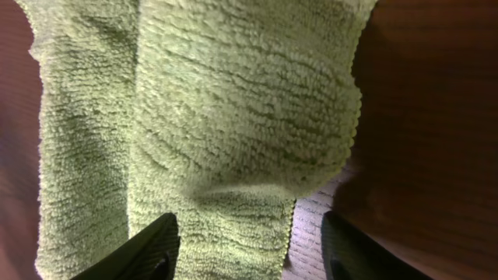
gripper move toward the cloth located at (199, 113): 1 cm left, 5 cm up and 0 cm back
